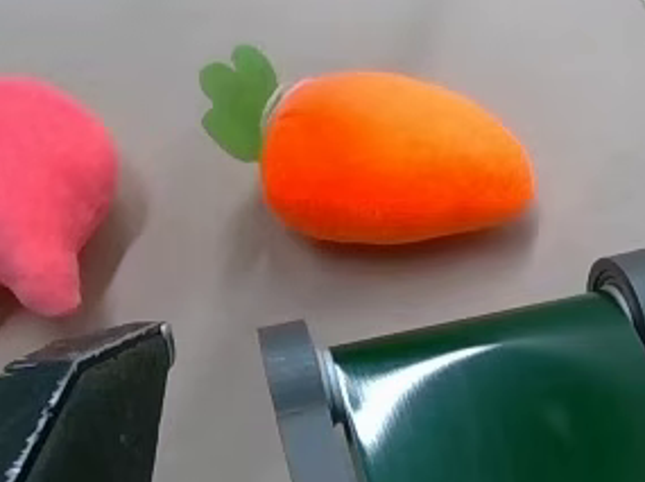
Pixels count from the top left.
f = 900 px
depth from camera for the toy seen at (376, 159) Relative to the camera, the toy seen at (376, 159) sits at a depth of 29.8 cm.
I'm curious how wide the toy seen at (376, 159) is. A gripper closing on the toy seen at (376, 159) needs an opening of about 6.0 cm.
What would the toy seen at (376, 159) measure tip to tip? The estimated length of the toy seen at (376, 159) is 11.9 cm.
